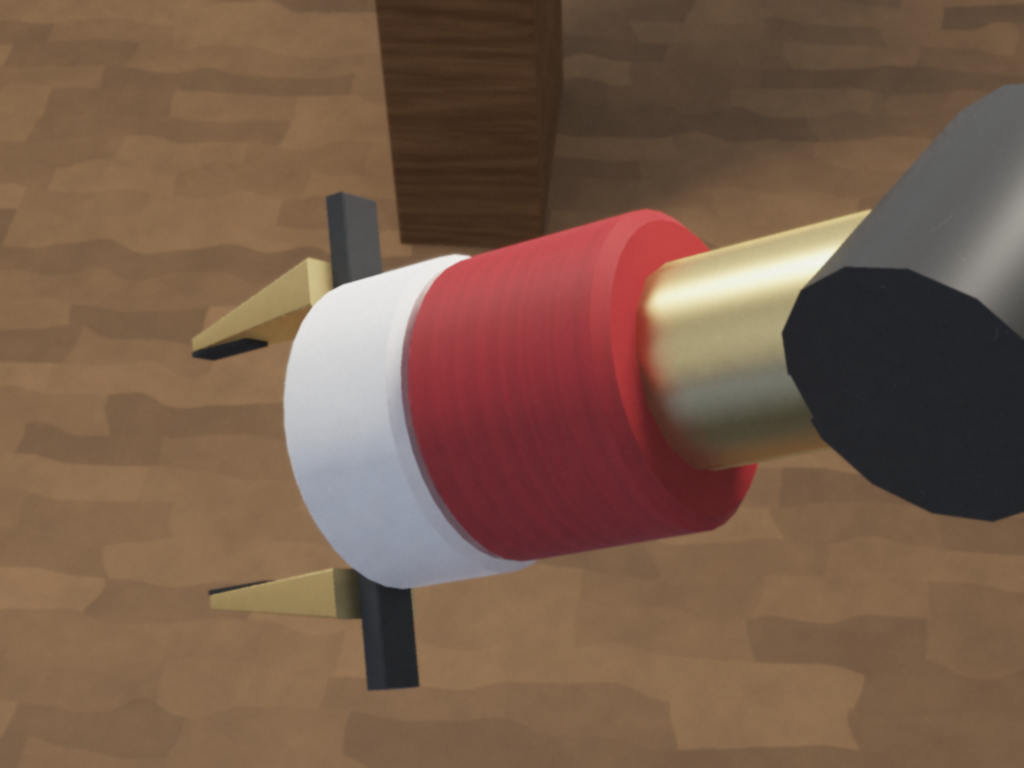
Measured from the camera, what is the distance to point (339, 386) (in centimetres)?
41.7

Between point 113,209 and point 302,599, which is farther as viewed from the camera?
point 113,209

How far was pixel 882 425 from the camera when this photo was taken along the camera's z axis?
0.36 m

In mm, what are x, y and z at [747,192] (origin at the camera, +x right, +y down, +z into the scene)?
(278, -226, 2217)

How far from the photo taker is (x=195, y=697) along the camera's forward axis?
68.86 inches

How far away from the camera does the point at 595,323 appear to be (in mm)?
384

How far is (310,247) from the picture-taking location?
2.18 metres

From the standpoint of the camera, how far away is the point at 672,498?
39.2 cm

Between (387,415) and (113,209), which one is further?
(113,209)

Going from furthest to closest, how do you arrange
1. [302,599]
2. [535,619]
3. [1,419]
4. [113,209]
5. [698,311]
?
[113,209] > [1,419] > [535,619] > [302,599] > [698,311]

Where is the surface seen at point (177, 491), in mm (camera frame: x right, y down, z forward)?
(-342, 110, 1926)

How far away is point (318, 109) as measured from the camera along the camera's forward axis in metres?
2.36

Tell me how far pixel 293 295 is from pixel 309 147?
1.88 meters

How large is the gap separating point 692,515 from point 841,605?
1.44 metres

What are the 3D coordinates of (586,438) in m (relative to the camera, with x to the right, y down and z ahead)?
(0.015, 0.011, 0.386)

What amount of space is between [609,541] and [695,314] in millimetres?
57

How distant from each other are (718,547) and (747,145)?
62.6 cm

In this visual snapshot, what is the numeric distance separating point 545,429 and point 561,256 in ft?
0.12

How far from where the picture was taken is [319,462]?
42.0cm

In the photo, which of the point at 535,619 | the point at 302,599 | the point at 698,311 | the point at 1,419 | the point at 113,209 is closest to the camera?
the point at 698,311

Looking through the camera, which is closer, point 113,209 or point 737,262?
point 737,262

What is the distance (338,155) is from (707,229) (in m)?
0.46

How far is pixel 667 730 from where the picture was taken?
170.6 cm
